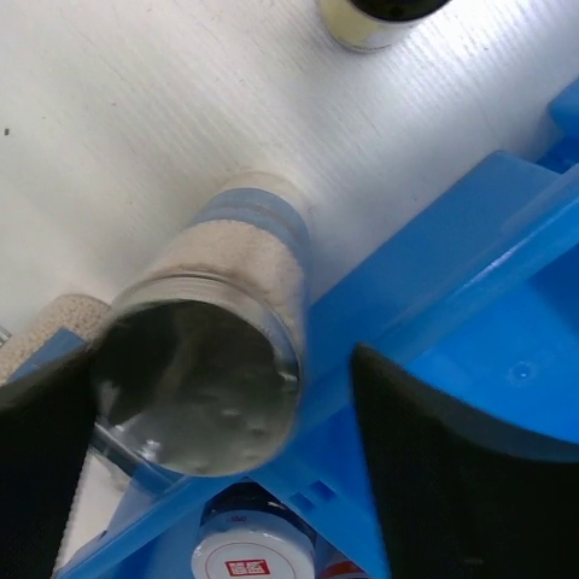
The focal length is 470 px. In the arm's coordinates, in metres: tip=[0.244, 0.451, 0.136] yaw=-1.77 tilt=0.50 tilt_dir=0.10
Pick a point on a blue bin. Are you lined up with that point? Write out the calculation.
Blue bin: at (551, 235)
Spot straight below the gripper: (227, 349)
Error right in the picture ≈ 0.090 m
Error up in the picture ≈ 0.040 m
Picture right, in the arm's axes = (cos(yaw), sin(yaw)) = (cos(-1.77), sin(-1.77)) = (-0.198, -0.980)
Picture up, in the arm's axes = (-sin(yaw), cos(yaw)) = (0.980, -0.198)
Move = error right * picture right + error up * picture up = 0.090 * (-0.198, -0.980) + 0.040 * (0.980, -0.198) = (0.021, -0.096) m
Goal = tip + move = (0.244, 0.451) + (0.021, -0.096) = (0.265, 0.355) m
Distance to move = sqrt(0.021^2 + (-0.096)^2) = 0.098 m
Lined up (within 0.02 m)? 0.098 >= 0.02, so no
